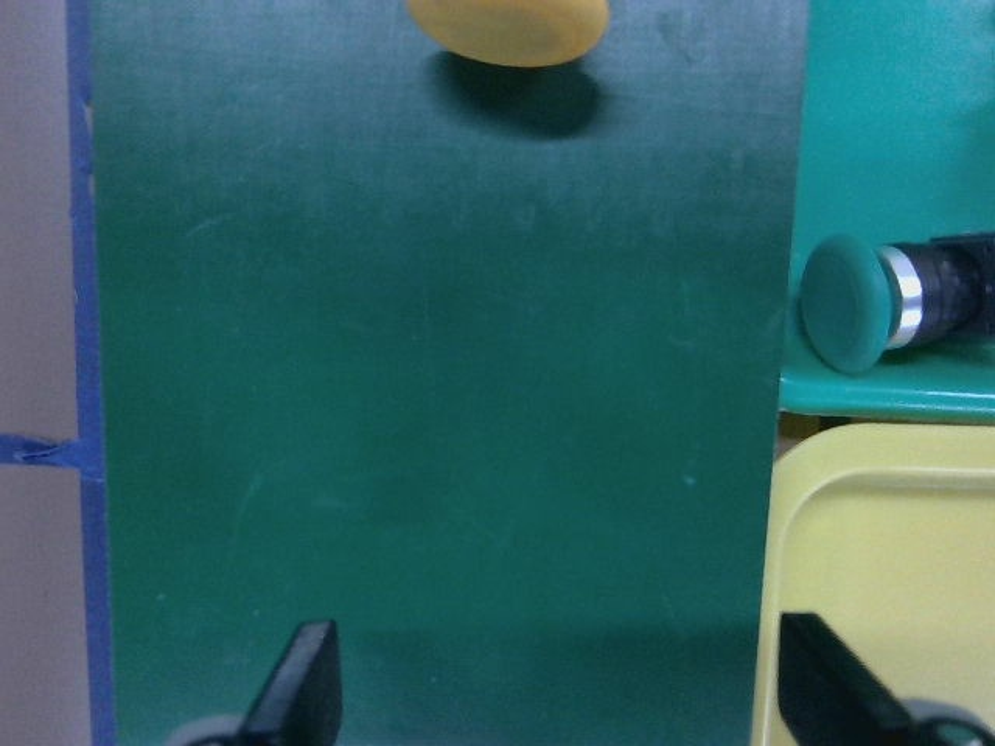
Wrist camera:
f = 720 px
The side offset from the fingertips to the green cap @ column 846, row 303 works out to 3.3 inches to the right.
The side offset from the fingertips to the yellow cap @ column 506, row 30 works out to 0.4 inches to the left.
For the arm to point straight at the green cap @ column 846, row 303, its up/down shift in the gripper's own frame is 2.8 inches up.
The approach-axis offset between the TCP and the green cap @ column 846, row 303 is 1.8 inches.
